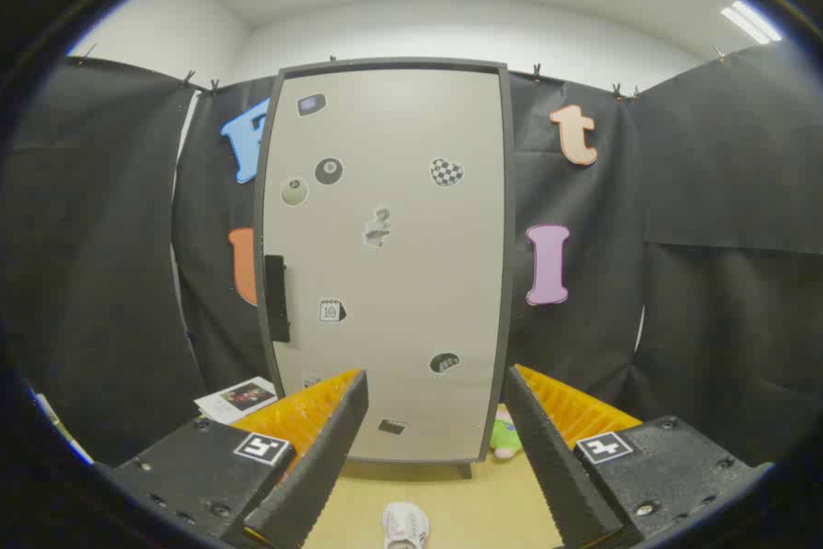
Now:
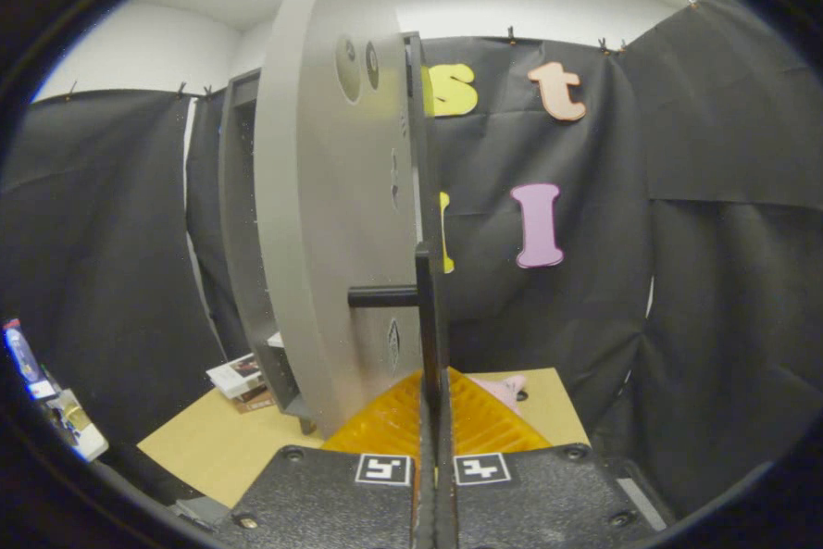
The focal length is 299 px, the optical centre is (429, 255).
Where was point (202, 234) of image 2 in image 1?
[187, 244]
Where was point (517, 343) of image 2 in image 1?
hidden
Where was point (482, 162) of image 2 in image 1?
hidden
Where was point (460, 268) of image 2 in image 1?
hidden
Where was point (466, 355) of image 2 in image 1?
hidden
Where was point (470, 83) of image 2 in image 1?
hidden
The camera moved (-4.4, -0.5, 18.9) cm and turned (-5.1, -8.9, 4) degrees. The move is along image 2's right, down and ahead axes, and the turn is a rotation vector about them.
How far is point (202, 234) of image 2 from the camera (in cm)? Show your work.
Same point in image 1: (187, 244)
Lens distortion: too large to triangulate
Estimated depth ≈ 91.8 cm
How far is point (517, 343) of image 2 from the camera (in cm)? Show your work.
Same point in image 1: hidden, so can't triangulate
Estimated depth ≈ 99.7 cm
